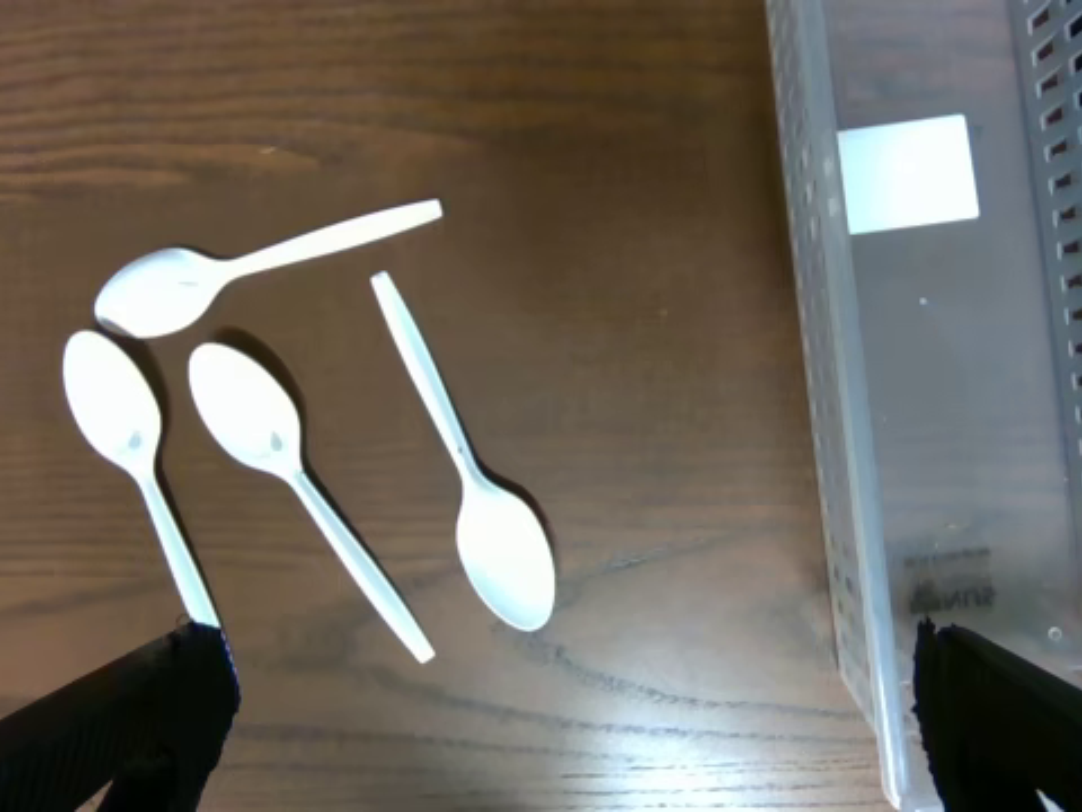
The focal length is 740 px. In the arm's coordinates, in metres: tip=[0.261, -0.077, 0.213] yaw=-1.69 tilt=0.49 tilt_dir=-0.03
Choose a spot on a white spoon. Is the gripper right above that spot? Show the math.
White spoon: at (104, 384)
Where the gripper would land: (585, 502)
Offset right in the image ≈ -0.217 m
Offset up in the image ≈ 0.051 m
Image right, in the arm's axes = (cos(yaw), sin(yaw)) = (cos(-1.69), sin(-1.69)) = (-0.119, -0.993)
Image up, in the arm's axes = (-sin(yaw), cos(yaw)) = (0.993, -0.119)
Move = offset right × image right + offset up × image up = -0.217 × (-0.119, -0.993) + 0.051 × (0.993, -0.119) = (0.076, 0.209) m
Target = tip + move = (0.261, -0.077) + (0.076, 0.209) = (0.337, 0.132) m
Length of the move = √(0.076² + 0.209²) = 0.222 m
Lined up (within 0.02 m)? 0.222 ≥ 0.02, so no
